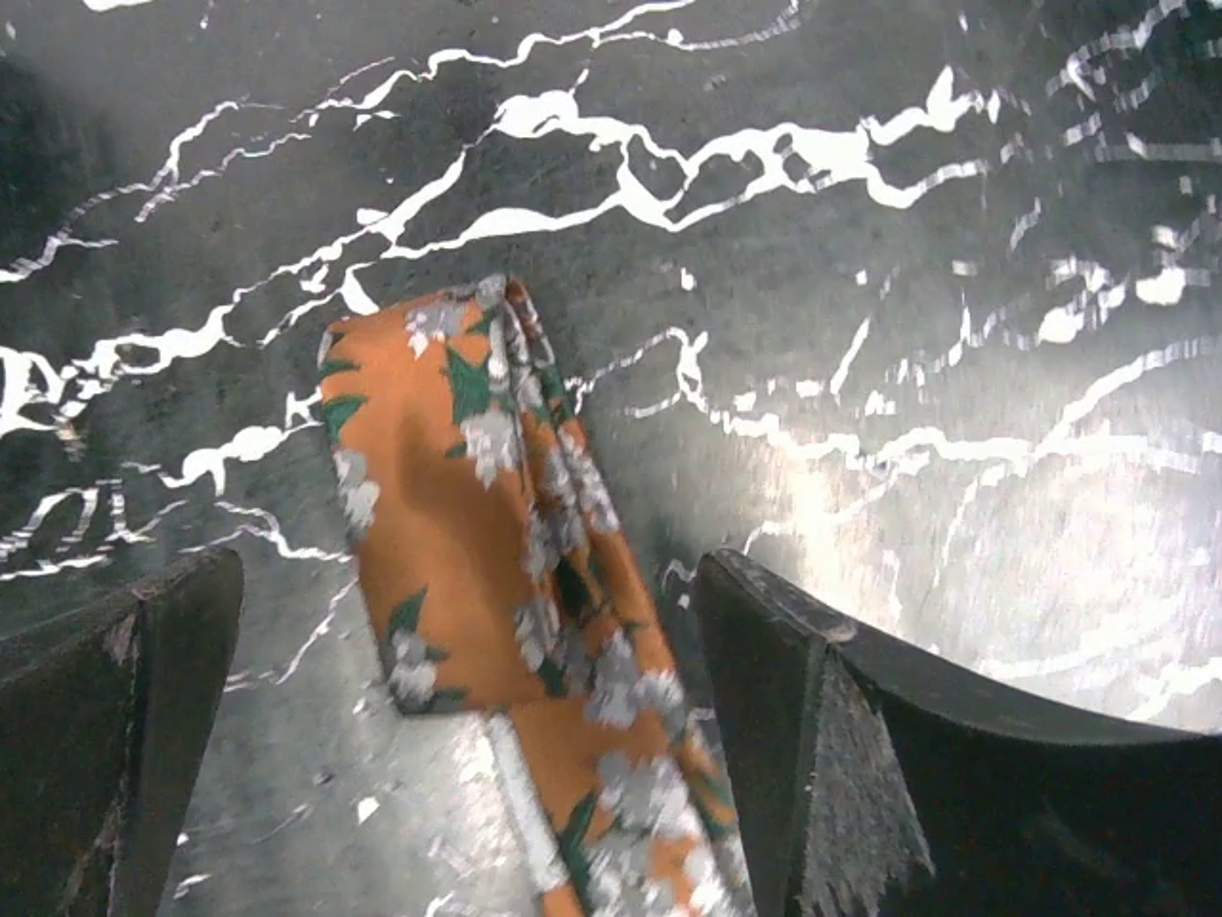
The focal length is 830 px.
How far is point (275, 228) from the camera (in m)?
0.220
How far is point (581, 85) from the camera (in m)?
0.206
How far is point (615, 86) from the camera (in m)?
0.204
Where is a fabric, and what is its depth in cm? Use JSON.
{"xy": [508, 600], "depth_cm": 16.3}
